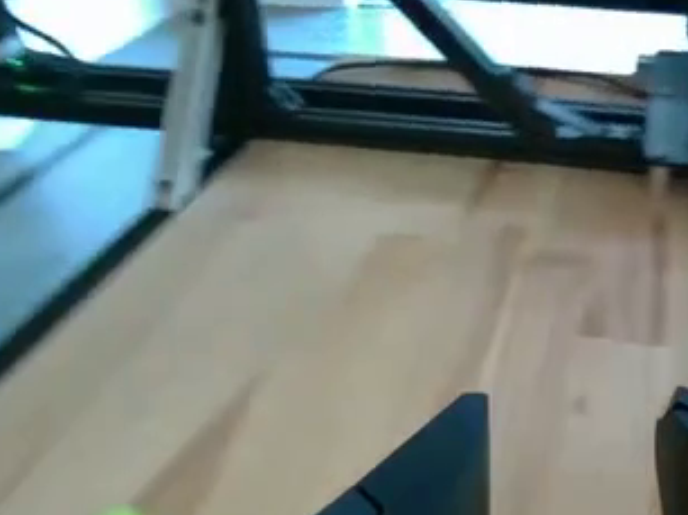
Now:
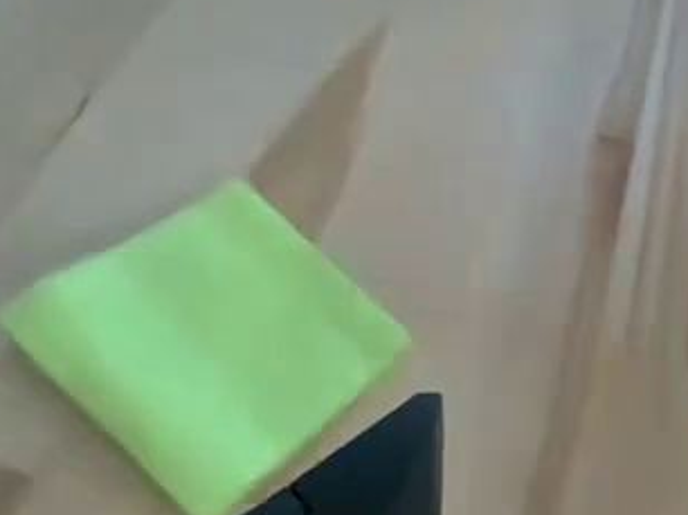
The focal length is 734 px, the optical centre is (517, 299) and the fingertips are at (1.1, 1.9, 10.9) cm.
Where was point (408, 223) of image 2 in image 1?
out of view
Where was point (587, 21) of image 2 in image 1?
[434, 332]
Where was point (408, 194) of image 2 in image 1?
[258, 496]
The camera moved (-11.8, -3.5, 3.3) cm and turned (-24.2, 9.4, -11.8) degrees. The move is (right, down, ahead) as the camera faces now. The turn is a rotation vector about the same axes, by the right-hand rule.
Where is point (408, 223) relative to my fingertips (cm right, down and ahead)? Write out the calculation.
Same point in image 1: out of view, so can't triangulate
Depth by eye: about 24.0 cm
Right of the camera = (x - centre x) * depth / focal length = (408 - 517) * 24.0 / 734 = -3.6 cm
Down from the camera = (y - centre y) * depth / focal length = (223 - 299) * 24.0 / 734 = -2.5 cm
From the fingertips = (right, down, depth) - fingertips = (-3.6, -2.5, 24.0) - (1.1, 1.9, 10.9) = (-4.7, -4.4, 13.1) cm
Between the fingers? no
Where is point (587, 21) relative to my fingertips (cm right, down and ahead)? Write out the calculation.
Same point in image 1: (434, 332)
Lens distortion: small
With the camera's turn undone = (434, 332) rotated by (24.2, -9.4, 11.8) degrees = (325, -29)
Shift in x = 325 - 587 = -262 px
Pixels from centre = 325 - 517 = -192 px
Depth = (focal length * move right - pixels from centre * move ahead) / shift = (734 * (-11.8) - (-192) * 3.3) / (-262) = (-8661.2 - (-633.6)) / (-262) = -8027.6 / (-262) = 30.6 cm
Right of the camera = (x - centre x) * depth / focal length = (587 - 517) * 30.6 / 734 = 2.9 cm
Down from the camera = (y - centre y) * depth / focal length = (21 - 299) * 30.6 / 734 = -11.6 cm
From the fingertips = (right, down, depth) - fingertips = (2.9, -11.6, 30.6) - (1.1, 1.9, 10.9) = (1.8, -13.5, 19.7) cm
Between the fingers? no
